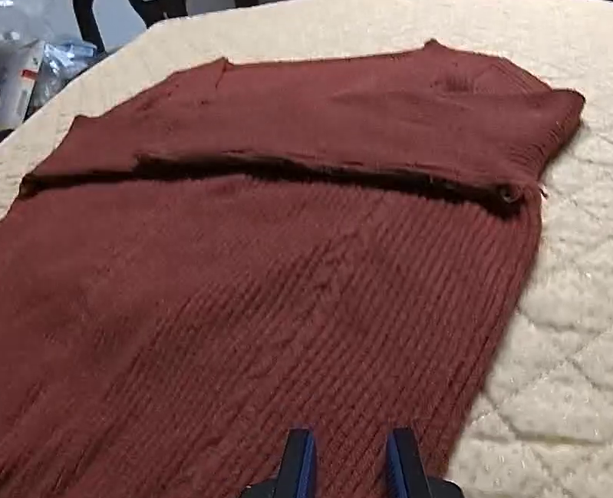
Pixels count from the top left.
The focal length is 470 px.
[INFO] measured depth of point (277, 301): 6.5 in.
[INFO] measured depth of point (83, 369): 6.5 in.
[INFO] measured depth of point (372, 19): 17.5 in.
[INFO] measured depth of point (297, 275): 6.7 in.
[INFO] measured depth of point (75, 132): 14.4 in.
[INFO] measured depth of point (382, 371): 5.3 in.
